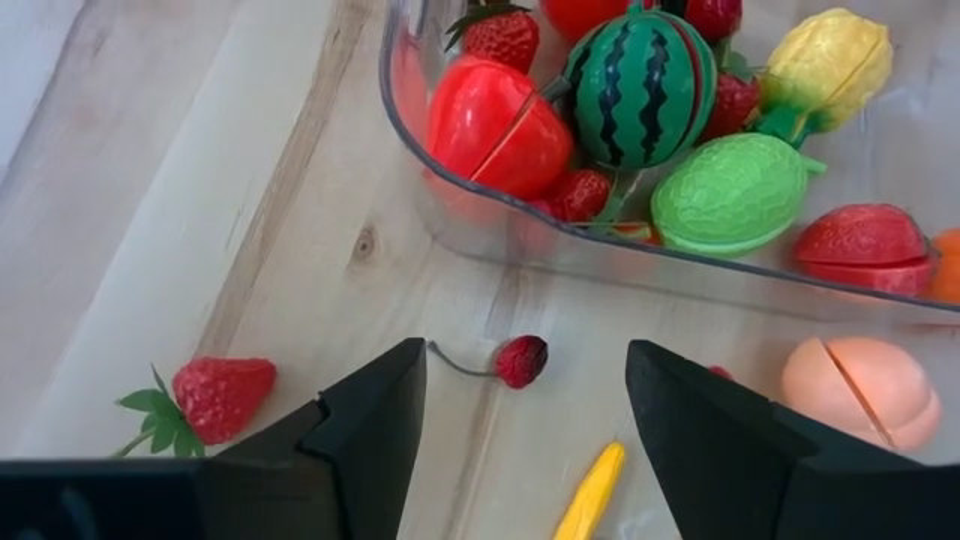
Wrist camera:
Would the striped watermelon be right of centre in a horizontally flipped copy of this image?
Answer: No.
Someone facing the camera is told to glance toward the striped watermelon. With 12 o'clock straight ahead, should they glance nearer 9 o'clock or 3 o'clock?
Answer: 9 o'clock.
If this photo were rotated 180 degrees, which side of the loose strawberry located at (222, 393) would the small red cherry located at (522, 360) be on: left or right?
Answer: Left.
